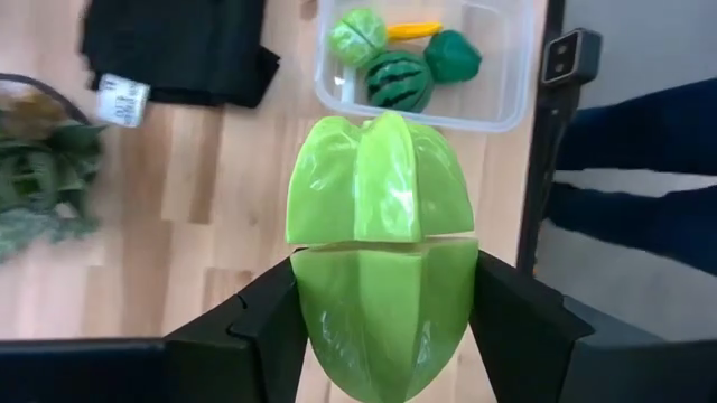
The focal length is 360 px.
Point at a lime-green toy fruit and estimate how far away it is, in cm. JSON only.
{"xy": [360, 34], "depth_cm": 31.5}
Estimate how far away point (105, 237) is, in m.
0.329
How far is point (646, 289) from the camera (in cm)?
138.1
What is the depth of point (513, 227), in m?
0.395
